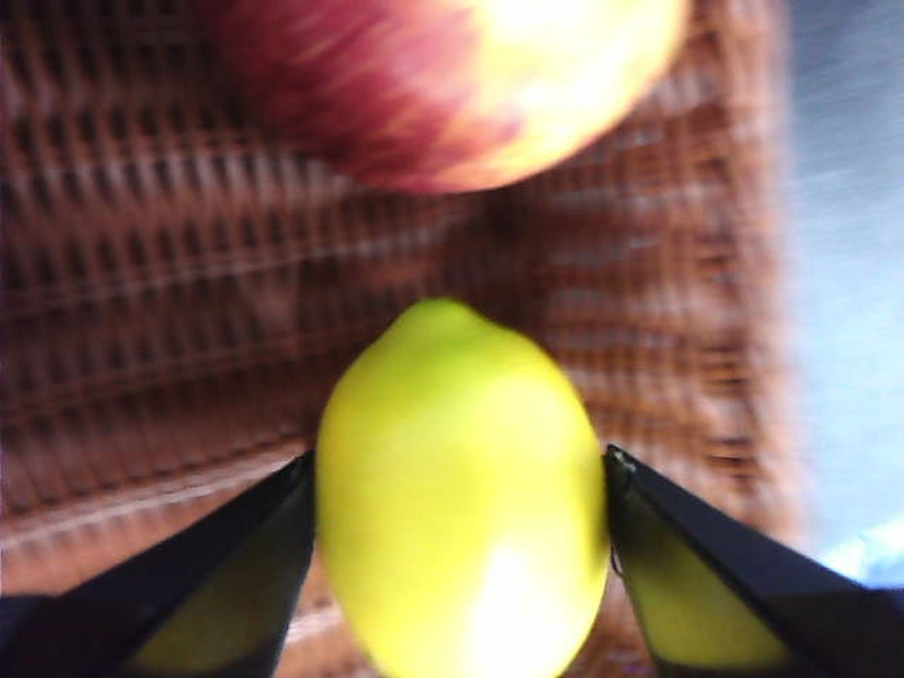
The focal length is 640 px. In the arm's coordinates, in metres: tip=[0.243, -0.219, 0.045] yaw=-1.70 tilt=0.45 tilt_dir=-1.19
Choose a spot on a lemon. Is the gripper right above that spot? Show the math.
Lemon: pixel (459, 495)
Going straight down, the gripper lands at: (462, 469)
Error right in the picture ≈ -0.012 m
Error up in the picture ≈ 0.007 m, ignoring height (the point only appears below the landing spot because of the viewpoint)
Picture right, in the arm's axes = (cos(yaw), sin(yaw)) = (cos(-1.70), sin(-1.70)) = (-0.129, -0.992)
Picture up, in the arm's axes = (-sin(yaw), cos(yaw)) = (0.992, -0.129)
Move = error right × picture right + error up × picture up = -0.012 × (-0.129, -0.992) + 0.007 × (0.992, -0.129) = (0.008, 0.011) m
New position = tip + move = (0.243, -0.219) + (0.008, 0.011) = (0.251, -0.208) m
Length of the move = √(0.008² + 0.011²) = 0.014 m
Lined up (within 0.02 m)? 0.014 < 0.02, so yes
